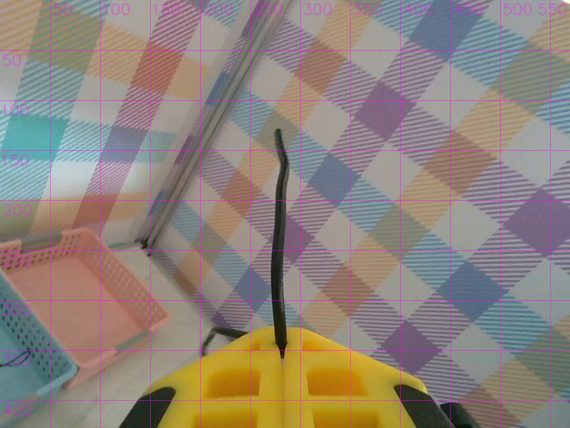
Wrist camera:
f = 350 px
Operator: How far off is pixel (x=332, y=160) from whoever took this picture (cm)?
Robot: 76.8cm
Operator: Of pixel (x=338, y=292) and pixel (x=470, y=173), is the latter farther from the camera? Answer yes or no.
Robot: no
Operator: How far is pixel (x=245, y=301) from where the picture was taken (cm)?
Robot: 91.5cm
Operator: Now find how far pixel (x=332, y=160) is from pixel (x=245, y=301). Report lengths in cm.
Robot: 42.9cm
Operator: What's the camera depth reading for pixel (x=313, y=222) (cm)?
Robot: 80.6cm
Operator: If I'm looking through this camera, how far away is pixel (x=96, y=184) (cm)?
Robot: 75.0cm
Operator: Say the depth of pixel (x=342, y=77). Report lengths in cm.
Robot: 73.7cm
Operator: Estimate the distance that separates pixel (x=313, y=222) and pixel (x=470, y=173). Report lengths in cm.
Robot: 33.5cm
